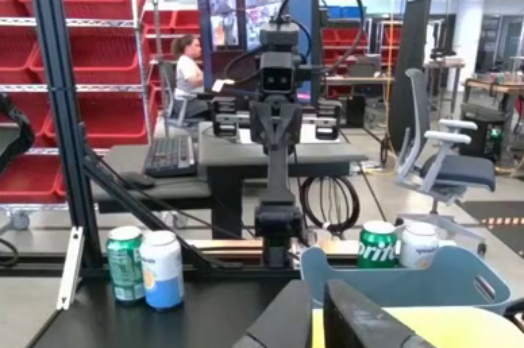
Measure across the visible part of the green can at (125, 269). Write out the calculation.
Physical size ~ 13.3 cm
Endpoints: (124, 227), (126, 304)
Size in pixels = sqrt((126 - 124)**2 + (304 - 227)**2) = 77 px
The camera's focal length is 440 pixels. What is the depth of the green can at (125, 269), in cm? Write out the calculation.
Depth = focal length * physical size / size in pixels = 440 * 13.3 / 77 = 76.0 cm
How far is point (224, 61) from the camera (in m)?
1.363
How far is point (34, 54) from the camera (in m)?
2.189
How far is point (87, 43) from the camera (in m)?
2.188
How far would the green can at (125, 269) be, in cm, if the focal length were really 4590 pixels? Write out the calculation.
Depth = focal length * physical size / size in pixels = 4590 * 13.3 / 77 = 792.8 cm
